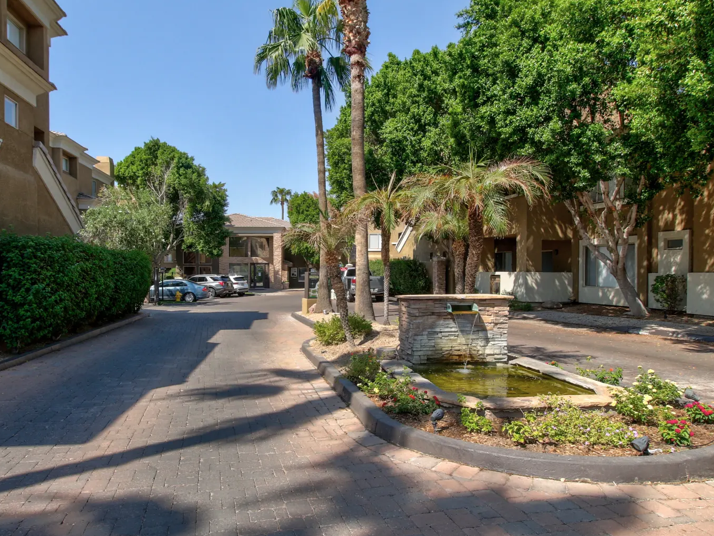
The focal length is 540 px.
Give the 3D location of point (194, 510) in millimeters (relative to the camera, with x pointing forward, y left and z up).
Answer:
(3784, 1180, -1752)

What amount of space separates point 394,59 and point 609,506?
2331 cm

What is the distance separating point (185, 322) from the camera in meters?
19.0

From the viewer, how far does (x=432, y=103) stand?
20592 mm

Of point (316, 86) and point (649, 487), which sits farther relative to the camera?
point (316, 86)

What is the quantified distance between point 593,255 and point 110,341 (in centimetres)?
1850

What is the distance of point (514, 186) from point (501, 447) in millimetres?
7479

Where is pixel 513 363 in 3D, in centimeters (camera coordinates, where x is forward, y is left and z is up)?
(885, -251, -155)

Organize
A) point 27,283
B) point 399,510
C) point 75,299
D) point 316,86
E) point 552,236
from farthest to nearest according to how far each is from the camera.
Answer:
point 552,236 > point 316,86 > point 75,299 > point 27,283 > point 399,510

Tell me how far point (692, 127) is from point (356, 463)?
9.21 metres

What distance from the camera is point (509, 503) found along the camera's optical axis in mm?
3918

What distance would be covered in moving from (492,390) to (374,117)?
18.5m

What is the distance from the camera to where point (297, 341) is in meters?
14.0

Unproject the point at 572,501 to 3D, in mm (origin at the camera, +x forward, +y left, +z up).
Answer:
(3979, -1568, -1706)

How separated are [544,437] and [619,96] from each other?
10190 millimetres

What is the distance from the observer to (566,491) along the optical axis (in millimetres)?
4146

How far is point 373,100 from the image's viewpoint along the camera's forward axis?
76.4 ft

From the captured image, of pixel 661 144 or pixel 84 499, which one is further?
pixel 661 144

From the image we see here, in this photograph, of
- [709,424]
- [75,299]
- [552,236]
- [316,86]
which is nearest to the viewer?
[709,424]

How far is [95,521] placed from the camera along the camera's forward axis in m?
3.57

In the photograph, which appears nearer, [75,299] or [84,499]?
[84,499]

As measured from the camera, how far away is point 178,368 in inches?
386

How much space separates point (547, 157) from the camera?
14709 mm
